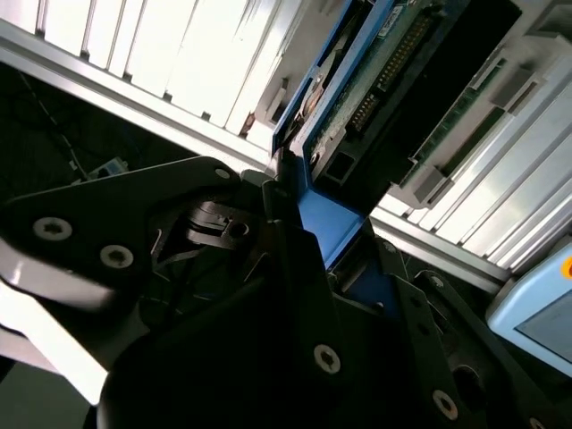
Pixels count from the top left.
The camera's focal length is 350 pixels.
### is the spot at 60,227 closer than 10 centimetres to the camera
yes

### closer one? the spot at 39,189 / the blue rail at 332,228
Between the spot at 39,189 and the blue rail at 332,228, the one that comes first in depth is the blue rail at 332,228.

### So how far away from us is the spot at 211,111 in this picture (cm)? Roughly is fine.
The estimated depth of the spot at 211,111 from the camera is 34 centimetres.

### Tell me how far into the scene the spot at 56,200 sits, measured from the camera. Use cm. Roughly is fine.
Along the camera's viewing axis, the spot at 56,200 is 7 centimetres out.

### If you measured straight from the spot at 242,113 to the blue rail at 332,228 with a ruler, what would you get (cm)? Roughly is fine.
The actual distance between the spot at 242,113 and the blue rail at 332,228 is close to 25 centimetres.

